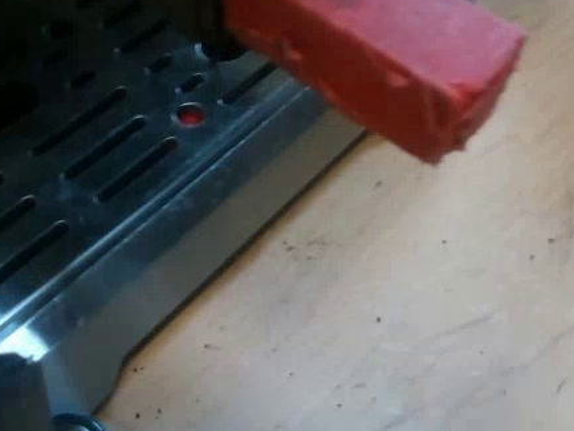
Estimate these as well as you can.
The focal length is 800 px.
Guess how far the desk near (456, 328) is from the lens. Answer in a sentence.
From where the picture was taken, the desk near (456, 328) is about 30.8 cm away.
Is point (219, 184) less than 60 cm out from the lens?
yes
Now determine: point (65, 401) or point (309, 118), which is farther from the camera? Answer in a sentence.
Between point (65, 401) and point (309, 118), the more distant from the lens is point (309, 118).
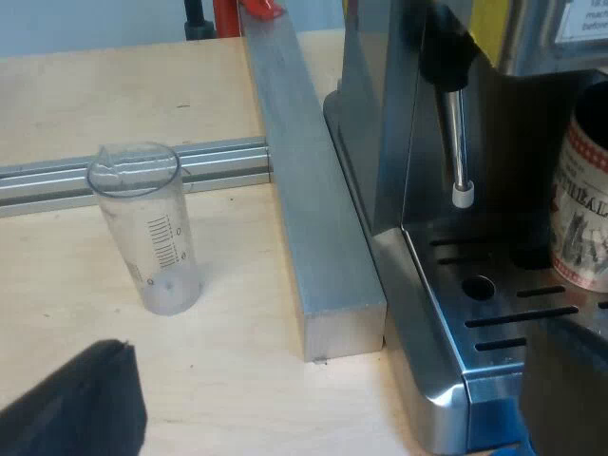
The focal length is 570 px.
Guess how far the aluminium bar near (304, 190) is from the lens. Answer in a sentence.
From where the picture was taken, the aluminium bar near (304, 190) is about 40.2 cm away.
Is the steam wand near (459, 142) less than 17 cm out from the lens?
no
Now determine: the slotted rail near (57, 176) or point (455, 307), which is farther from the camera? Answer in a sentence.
Between the slotted rail near (57, 176) and point (455, 307), the more distant from the lens is the slotted rail near (57, 176).
